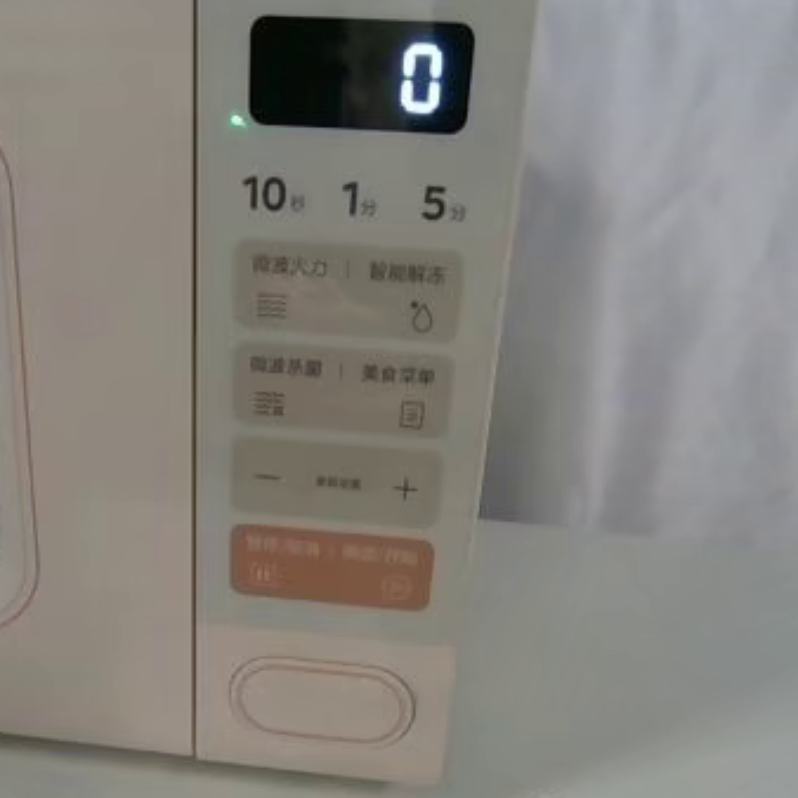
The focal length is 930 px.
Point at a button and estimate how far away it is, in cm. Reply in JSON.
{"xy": [322, 702], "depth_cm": 29.0}
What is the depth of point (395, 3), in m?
0.213
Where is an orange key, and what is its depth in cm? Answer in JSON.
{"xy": [329, 567], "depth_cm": 27.1}
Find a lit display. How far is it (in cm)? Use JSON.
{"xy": [357, 72], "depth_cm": 22.0}
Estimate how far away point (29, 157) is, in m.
0.238
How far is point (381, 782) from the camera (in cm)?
32.1
